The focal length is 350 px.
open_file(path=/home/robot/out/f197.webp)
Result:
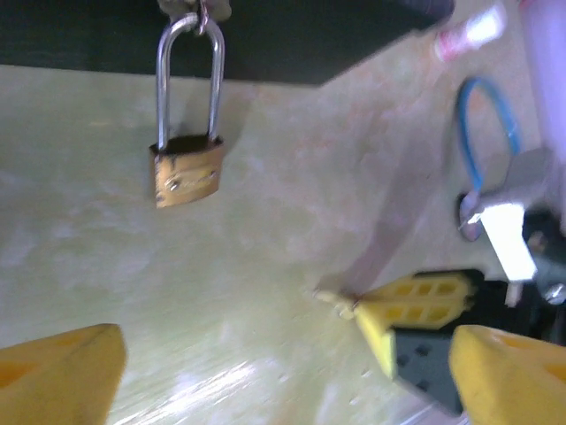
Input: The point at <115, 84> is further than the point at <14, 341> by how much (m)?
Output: roughly 0.030m
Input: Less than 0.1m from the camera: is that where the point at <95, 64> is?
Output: no
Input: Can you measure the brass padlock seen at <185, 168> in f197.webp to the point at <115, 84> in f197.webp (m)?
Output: roughly 0.049m
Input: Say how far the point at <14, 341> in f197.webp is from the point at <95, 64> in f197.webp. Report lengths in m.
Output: roughly 0.104m
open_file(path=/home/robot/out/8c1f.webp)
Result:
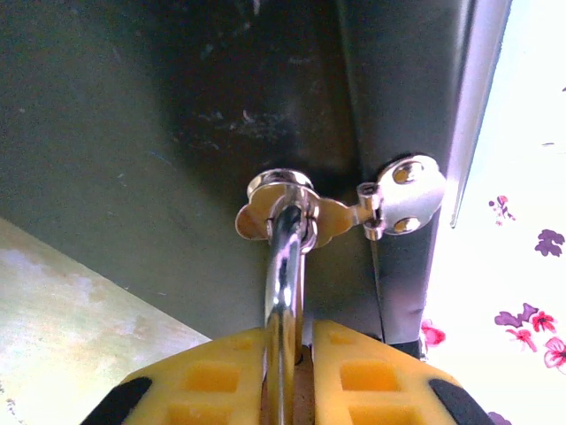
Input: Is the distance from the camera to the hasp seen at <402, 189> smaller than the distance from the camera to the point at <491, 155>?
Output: yes
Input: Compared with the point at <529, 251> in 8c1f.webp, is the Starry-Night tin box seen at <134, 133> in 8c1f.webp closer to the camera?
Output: yes
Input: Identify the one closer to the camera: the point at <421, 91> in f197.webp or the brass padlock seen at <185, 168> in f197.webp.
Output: the brass padlock seen at <185, 168> in f197.webp
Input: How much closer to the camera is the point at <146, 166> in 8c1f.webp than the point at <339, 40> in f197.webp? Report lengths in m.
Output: 0.085m
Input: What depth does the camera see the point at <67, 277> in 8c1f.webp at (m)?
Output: roughly 0.116m
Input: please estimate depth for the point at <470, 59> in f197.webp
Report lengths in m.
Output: roughly 0.383m
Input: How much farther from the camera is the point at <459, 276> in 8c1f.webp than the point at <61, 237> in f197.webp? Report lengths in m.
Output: 0.544m
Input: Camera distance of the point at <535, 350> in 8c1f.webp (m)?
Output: roughly 0.585m
